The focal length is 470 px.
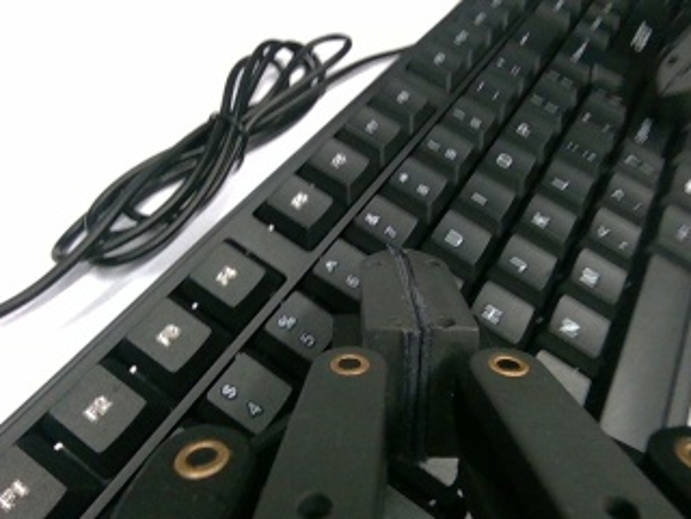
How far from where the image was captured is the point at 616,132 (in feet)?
0.55

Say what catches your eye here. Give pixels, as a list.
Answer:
- cable (193, 163)

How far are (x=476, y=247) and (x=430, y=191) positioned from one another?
0.85 inches

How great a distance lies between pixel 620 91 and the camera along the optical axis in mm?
181

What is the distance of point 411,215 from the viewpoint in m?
0.14

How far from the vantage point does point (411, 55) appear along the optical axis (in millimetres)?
173

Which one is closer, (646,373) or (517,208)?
(646,373)

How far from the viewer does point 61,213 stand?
0.469 ft

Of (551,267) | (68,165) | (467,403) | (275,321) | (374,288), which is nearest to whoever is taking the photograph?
(467,403)

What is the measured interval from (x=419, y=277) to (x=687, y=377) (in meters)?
0.09

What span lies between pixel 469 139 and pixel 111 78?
0.13 metres

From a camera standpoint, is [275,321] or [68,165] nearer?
[275,321]

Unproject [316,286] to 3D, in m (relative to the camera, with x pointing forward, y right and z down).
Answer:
(0.117, -0.007, 0.007)

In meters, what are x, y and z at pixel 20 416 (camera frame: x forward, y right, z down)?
(0.094, -0.064, 0.031)

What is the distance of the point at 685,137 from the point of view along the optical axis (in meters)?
0.17

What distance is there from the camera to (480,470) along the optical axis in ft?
0.22

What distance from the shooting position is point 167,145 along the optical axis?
16.3cm

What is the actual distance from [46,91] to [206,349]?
5.02 inches
